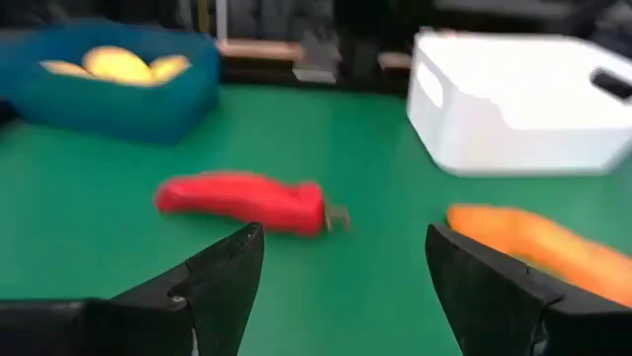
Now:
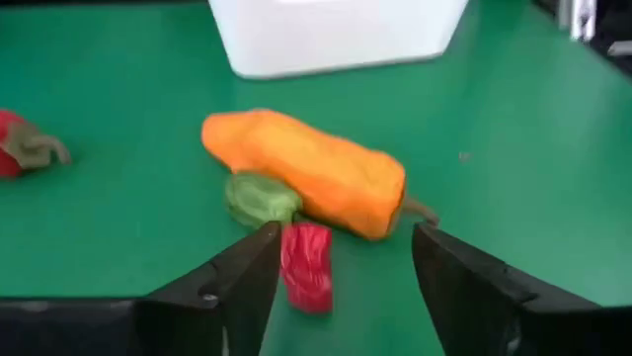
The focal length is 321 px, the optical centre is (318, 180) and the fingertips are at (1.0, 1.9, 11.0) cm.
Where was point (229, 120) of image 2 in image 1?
[485, 212]
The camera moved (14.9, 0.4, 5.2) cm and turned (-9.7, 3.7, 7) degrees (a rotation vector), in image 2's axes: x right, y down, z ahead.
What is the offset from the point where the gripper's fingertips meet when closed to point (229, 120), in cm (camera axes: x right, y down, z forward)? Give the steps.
Match in image 1: (485, 212)
Lens distortion: small
With the camera's turn undone = (485, 212) rotated by (9.7, -3.7, -7) degrees = (459, 139)
Parallax in x = 459 - 229 = 230 px
Pixels from centre = 459 - 318 = 141 px
Depth = (focal length * move right - pixels from centre * move ahead) / parallax = (321 * 14.9 - 141 * 5.2) / 230 = (4782.9 - 733.2) / 230 = 4049.7 / 230 = 17.6 cm
Right of the camera = (x - centre x) * depth / focal length = (229 - 318) * 17.6 / 321 = -4.9 cm
Down from the camera = (y - centre y) * depth / focal length = (120 - 180) * 17.6 / 321 = -3.3 cm
From the fingertips = (right, down, depth) - fingertips = (-4.9, -3.3, 17.6) - (1.0, 1.9, 11.0) = (-5.9, -5.2, 6.6) cm
Between the fingers? no
